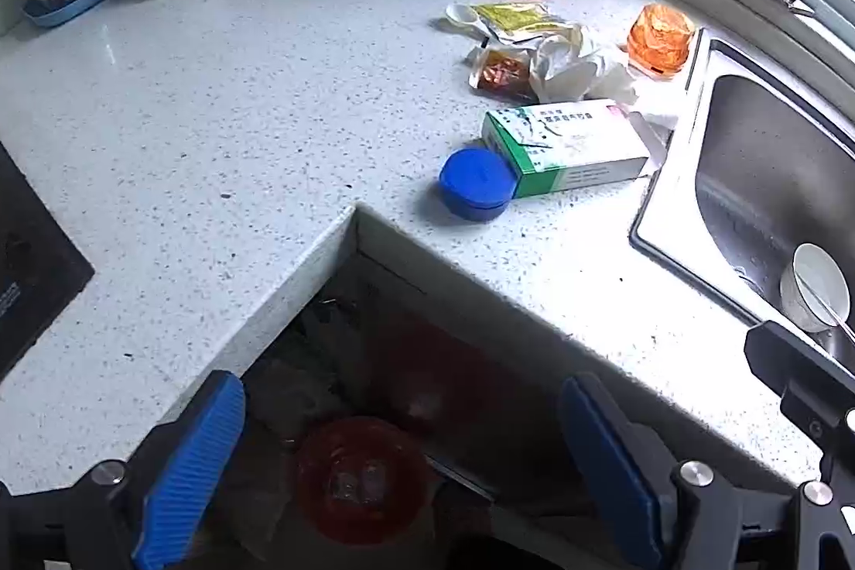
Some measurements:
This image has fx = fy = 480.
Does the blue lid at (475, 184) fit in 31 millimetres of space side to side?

No

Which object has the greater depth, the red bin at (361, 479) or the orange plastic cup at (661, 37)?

red bin

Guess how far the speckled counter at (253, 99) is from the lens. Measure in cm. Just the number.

33.1

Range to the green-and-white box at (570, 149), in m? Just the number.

0.286

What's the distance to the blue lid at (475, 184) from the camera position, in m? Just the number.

0.271

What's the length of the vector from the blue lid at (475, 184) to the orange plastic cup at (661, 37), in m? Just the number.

0.260

